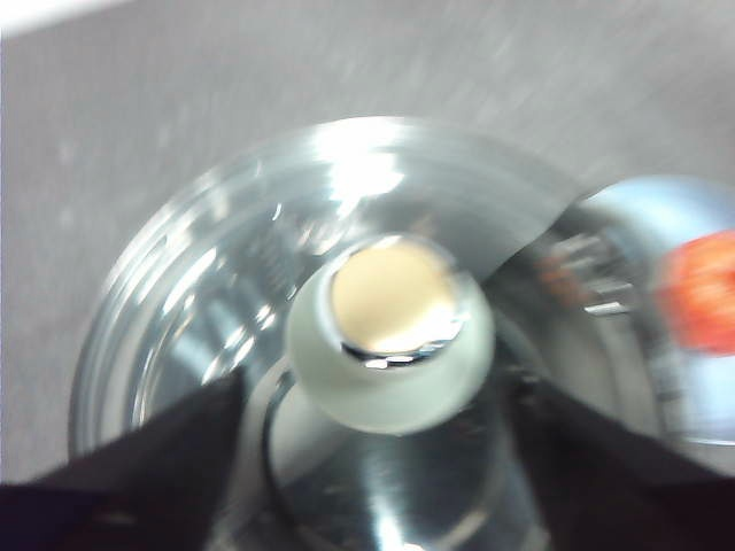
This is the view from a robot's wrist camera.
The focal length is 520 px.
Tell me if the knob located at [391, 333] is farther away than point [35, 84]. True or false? false
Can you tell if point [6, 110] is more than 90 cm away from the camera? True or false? false
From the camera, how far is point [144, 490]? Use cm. ~8.4 cm
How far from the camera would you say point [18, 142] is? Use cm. ~48.1 cm
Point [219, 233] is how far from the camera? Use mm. ~265 mm
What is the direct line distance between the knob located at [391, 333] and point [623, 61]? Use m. ~0.528 m
